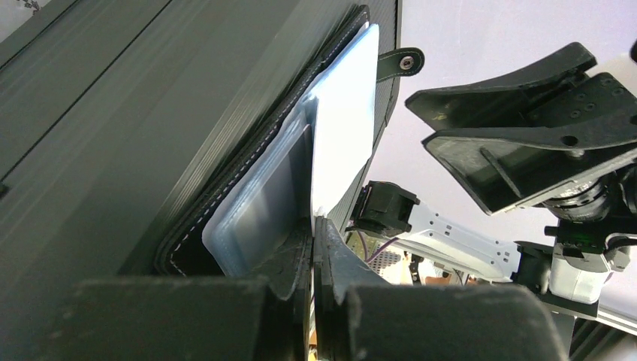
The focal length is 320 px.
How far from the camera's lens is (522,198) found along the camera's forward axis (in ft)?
0.684

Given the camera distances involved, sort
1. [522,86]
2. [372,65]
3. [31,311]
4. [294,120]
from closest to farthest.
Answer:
[31,311], [294,120], [372,65], [522,86]

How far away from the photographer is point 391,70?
0.215 m

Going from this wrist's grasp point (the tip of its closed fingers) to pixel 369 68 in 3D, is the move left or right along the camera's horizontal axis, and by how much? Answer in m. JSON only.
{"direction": "right", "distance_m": 0.029}

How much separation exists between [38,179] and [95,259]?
0.087ft

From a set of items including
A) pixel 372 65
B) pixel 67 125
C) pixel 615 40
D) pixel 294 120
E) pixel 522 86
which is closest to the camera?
pixel 67 125

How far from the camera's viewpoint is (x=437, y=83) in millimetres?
735

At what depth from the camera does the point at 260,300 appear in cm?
3.3

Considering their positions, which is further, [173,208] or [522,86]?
[522,86]

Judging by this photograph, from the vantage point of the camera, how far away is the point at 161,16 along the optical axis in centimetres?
10.5

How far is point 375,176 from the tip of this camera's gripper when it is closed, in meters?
0.759

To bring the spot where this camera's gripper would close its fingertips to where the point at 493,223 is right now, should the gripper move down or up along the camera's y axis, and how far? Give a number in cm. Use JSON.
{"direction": "down", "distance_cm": 7.9}

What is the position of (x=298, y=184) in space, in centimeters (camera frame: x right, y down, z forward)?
(-0.8, 0.0, 12.7)

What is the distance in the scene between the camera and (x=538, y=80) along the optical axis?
211mm

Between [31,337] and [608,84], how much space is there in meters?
0.289

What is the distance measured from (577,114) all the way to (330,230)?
193mm

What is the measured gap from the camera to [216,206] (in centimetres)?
8.9

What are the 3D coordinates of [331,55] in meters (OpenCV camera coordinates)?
(0.005, -0.057, 0.142)

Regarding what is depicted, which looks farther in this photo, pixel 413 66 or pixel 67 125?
pixel 413 66

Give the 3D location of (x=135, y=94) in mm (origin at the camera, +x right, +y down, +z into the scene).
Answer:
(-49, -24, 86)

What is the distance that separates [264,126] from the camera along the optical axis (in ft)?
0.358

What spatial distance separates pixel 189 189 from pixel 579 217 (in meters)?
0.318

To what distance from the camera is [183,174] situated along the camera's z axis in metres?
0.084

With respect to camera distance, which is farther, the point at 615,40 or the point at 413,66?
the point at 615,40

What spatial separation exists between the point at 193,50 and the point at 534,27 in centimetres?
75.6

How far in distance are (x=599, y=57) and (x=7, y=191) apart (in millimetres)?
847

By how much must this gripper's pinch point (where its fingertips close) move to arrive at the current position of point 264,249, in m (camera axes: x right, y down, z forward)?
(-0.017, 0.004, -0.035)
